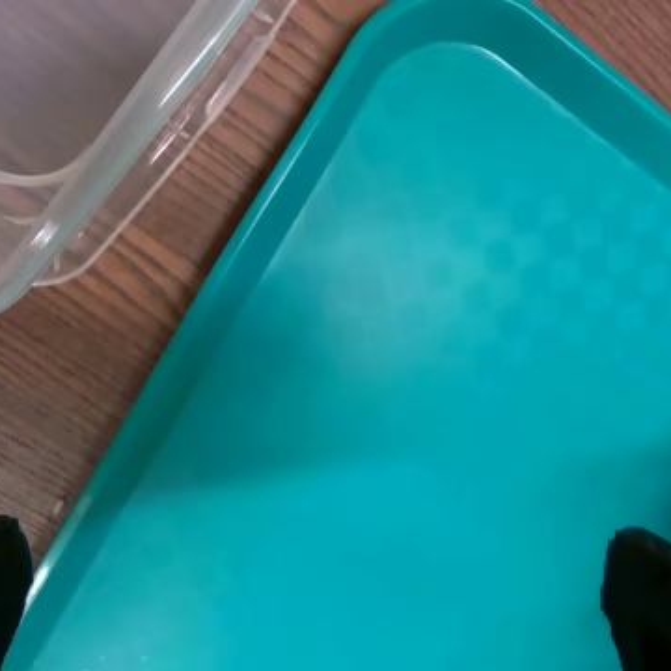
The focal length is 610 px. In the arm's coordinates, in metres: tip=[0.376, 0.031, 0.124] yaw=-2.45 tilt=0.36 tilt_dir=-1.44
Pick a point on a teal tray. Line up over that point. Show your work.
Teal tray: at (517, 342)
Spot straight below the gripper: (247, 378)
Gap right in the picture ~ 0.105 m
Gap up in the picture ~ 0.011 m
Picture right, in the arm's axes = (cos(yaw), sin(yaw)) = (cos(-2.45), sin(-2.45)) = (-0.770, -0.638)
Picture up, in the arm's axes = (-sin(yaw), cos(yaw)) = (0.638, -0.770)
Move = gap right * picture right + gap up * picture up = 0.105 * (-0.770, -0.638) + 0.011 * (0.638, -0.770) = (-0.074, -0.075) m
New position = tip + move = (0.376, 0.031) + (-0.074, -0.075) = (0.302, -0.044) m
Length of the move = sqrt((-0.074)**2 + (-0.075)**2) = 0.105 m
Lined up already (within 0.02 m)? 0.105 >= 0.02, so no
